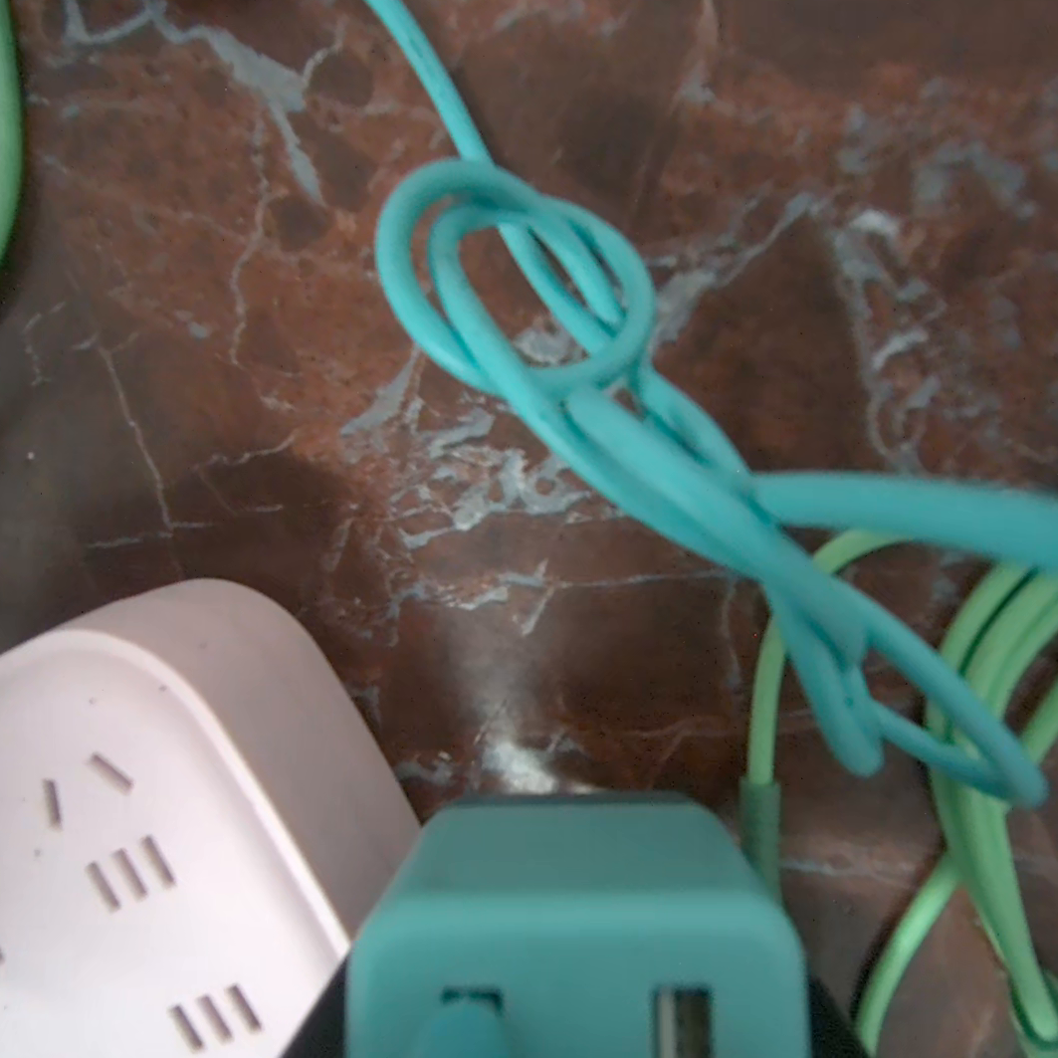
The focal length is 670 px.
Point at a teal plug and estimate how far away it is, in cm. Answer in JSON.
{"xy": [576, 899], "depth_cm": 6.0}
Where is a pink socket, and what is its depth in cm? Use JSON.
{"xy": [120, 846], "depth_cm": 10.1}
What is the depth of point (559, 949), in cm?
5.8
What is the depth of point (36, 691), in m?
0.098
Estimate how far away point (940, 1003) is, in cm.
11.0
